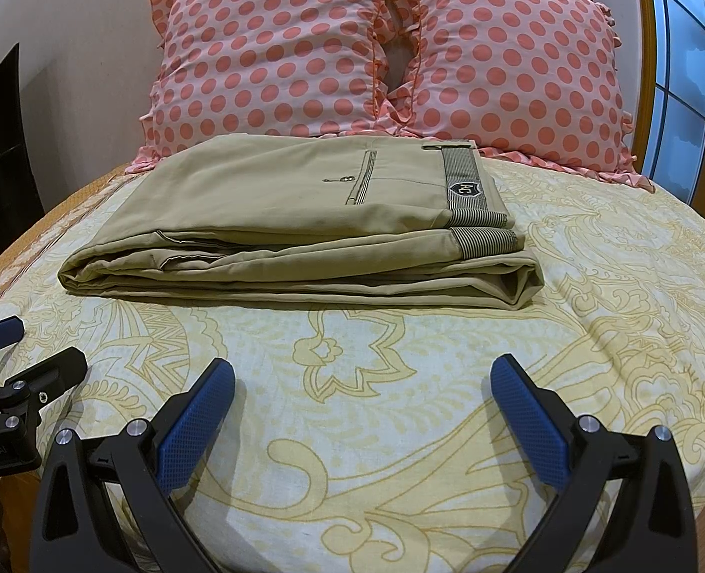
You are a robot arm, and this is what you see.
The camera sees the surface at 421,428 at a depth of 96 mm.
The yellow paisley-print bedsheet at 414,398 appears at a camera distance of 106 mm.
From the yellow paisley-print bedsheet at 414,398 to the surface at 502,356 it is 36 mm.
